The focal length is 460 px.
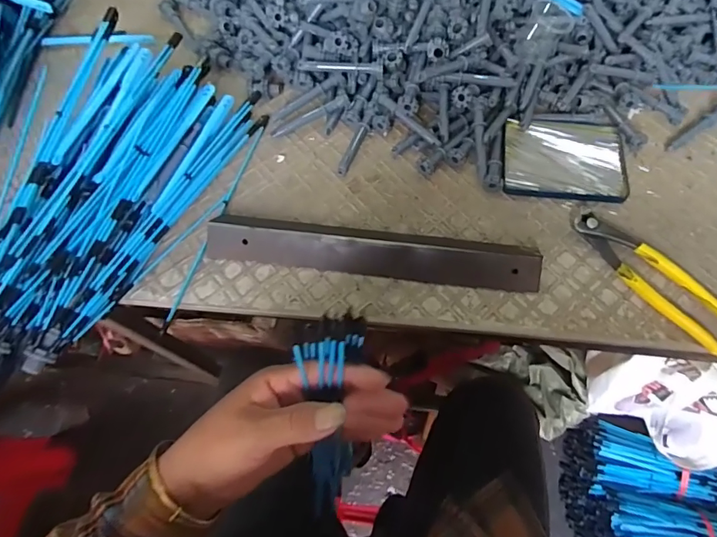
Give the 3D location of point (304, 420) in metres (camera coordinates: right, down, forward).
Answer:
(-0.031, 0.092, 0.294)

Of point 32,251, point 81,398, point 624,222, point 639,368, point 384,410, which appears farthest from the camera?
point 81,398

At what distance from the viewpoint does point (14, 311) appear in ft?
1.303

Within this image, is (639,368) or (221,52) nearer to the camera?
(221,52)

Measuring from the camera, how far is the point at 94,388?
3.717 ft

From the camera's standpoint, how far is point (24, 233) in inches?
15.65

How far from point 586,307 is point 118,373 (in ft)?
3.369

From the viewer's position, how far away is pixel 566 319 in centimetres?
40.9

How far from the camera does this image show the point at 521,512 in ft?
1.724

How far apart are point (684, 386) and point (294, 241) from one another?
690 millimetres

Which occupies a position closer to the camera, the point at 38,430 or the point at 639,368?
the point at 639,368

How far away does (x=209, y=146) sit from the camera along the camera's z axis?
19.10 inches

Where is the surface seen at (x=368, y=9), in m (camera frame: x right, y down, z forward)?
(0.012, -0.288, 0.497)

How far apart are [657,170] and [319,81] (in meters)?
0.388

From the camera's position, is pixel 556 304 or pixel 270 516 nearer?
pixel 556 304

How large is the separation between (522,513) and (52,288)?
52.3 centimetres

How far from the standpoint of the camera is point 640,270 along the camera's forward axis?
0.418m

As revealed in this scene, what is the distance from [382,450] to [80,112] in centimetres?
90.4

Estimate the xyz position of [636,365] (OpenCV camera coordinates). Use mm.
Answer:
(475, 164, 760)

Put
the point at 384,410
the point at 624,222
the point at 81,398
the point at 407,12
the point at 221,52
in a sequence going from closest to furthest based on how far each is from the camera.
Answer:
the point at 384,410 → the point at 624,222 → the point at 407,12 → the point at 221,52 → the point at 81,398

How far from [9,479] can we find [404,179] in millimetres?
995

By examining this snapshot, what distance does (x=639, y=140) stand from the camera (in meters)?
0.470

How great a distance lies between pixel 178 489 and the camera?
1.013ft
